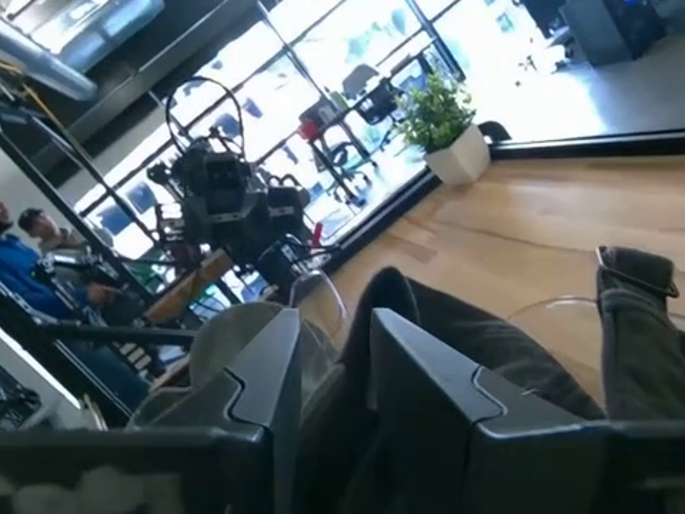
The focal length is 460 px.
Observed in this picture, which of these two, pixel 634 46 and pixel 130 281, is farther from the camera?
pixel 634 46

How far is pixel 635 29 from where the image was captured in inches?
119.22

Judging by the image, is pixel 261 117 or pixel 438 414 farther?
pixel 261 117

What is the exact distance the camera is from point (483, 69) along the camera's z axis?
13.182 feet

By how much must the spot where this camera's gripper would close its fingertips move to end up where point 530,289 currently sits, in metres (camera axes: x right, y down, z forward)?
(0.166, 0.010, 0.321)

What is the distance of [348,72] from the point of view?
13.063 feet

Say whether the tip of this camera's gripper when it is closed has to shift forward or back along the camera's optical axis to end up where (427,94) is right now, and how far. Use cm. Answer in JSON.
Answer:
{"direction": "forward", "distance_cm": 57.6}

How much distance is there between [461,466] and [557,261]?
0.413 meters

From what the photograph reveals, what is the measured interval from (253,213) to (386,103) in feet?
12.182

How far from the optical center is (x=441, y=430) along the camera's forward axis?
70 mm

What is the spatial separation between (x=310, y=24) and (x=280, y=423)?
426.0cm

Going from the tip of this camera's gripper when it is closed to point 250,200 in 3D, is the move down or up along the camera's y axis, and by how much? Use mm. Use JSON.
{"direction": "up", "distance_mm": 91}

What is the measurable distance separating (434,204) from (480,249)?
0.215 meters

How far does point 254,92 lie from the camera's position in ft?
12.636

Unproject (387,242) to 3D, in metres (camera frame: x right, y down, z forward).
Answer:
(0.069, -0.024, 0.751)

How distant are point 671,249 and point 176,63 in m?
4.008

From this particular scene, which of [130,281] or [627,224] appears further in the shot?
[130,281]

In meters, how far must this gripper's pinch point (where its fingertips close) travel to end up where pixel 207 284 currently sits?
1.783

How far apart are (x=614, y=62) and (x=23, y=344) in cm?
365.8

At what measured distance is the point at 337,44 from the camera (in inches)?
154.84

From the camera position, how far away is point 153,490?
0.035 meters

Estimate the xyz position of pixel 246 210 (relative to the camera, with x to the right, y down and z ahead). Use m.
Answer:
(-0.123, -0.059, 0.583)

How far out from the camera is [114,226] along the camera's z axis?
305.8 centimetres

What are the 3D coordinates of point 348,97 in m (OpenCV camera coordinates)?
(0.046, -1.360, 3.998)

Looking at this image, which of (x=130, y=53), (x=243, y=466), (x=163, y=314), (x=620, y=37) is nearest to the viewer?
(x=243, y=466)

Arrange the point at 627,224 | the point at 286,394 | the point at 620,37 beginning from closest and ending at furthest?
the point at 286,394 → the point at 627,224 → the point at 620,37

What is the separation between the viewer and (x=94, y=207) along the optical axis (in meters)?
3.005
